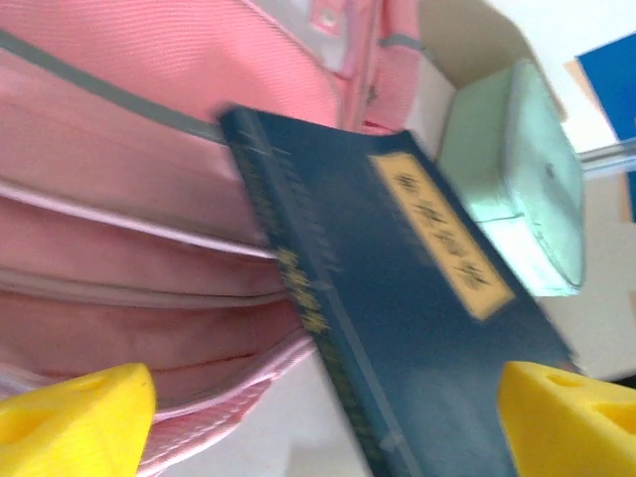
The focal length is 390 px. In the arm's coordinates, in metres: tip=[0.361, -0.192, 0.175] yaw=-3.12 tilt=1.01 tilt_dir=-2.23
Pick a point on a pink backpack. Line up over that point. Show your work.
Pink backpack: at (166, 292)
Spot straight below the gripper: (152, 361)
Error right in the picture ≈ 0.002 m
Error up in the picture ≈ 0.030 m
Picture right, in the arm's axes = (cos(yaw), sin(yaw)) = (cos(-3.12), sin(-3.12)) = (-1.000, -0.022)
Picture up, in the arm's axes = (-sin(yaw), cos(yaw)) = (0.022, -1.000)
Move = error right · picture right + error up · picture up = 0.002 · (-1.000, -0.022) + 0.030 · (0.022, -1.000) = (-0.001, -0.030) m
New position = tip + move = (0.361, -0.192) + (-0.001, -0.030) = (0.360, -0.222) m
Length of the move = √((-0.001)² + (-0.030)²) = 0.030 m
Already lined up (within 0.02 m)? 0.030 ≥ 0.02, so no
